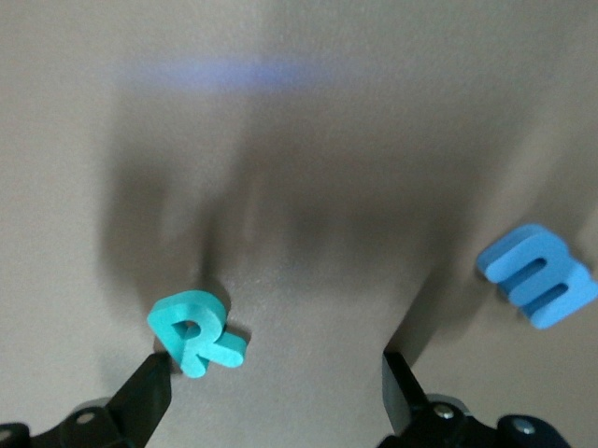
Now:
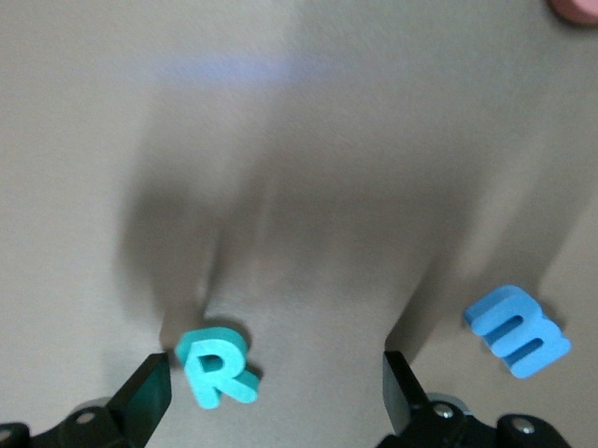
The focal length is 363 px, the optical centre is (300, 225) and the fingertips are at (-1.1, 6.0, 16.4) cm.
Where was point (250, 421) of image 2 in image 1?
[245, 383]
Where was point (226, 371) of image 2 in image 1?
[206, 336]
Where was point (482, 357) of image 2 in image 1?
[498, 307]
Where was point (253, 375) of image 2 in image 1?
[238, 337]
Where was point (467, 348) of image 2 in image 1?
[482, 298]
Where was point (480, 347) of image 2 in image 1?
[496, 296]
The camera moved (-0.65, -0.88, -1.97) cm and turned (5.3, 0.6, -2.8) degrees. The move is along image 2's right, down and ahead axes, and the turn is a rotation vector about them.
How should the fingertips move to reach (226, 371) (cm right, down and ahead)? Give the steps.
Match in image 1: (206, 336)
Lens distortion: small
Corrected for the turn = (206, 336) rotated by (-5.3, -0.6, 2.8) degrees = (192, 369)
Disparity in x = 192 - 226 = -34 px
Pixels from centre = 192 - 300 = -108 px
Depth = (focal length * move right - pixels from centre * move ahead) / disparity = (363 * (-0.65) - (-108) * (-1.97)) / (-34) = (-235.95 - 212.76) / (-34) = -448.71 / (-34) = 13.2 cm
Right of the camera = (x - centre x) * depth / focal length = (226 - 300) * 13.2 / 363 = -2.7 cm
Down from the camera = (y - centre y) * depth / focal length = (371 - 225) * 13.2 / 363 = 5.3 cm
Offset = (right, down, depth) - fingertips = (-2.7, 5.3, 13.2) - (-1.1, 6.0, 16.4) = (-1.6, -0.7, -3.2) cm
If I closed now, would that point be between the fingertips? maybe
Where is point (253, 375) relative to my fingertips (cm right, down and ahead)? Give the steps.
Match in image 1: (238, 337)
Lens distortion: small
Corrected for the turn = (238, 337) rotated by (-5.3, -0.6, 2.8) degrees = (225, 372)
Disparity in x = 225 - 253 = -28 px
Pixels from centre = 225 - 300 = -75 px
Depth = (focal length * move right - pixels from centre * move ahead) / disparity = (363 * (-0.65) - (-75) * (-1.97)) / (-28) = (-235.95 - 147.75) / (-28) = -383.7 / (-28) = 13.7 cm
Right of the camera = (x - centre x) * depth / focal length = (253 - 300) * 13.7 / 363 = -1.8 cm
Down from the camera = (y - centre y) * depth / focal length = (375 - 225) * 13.7 / 363 = 5.7 cm
Offset = (right, down, depth) - fingertips = (-1.8, 5.7, 13.7) - (-1.1, 6.0, 16.4) = (-0.7, -0.3, -2.7) cm
If I closed now, would that point be between the fingertips? maybe
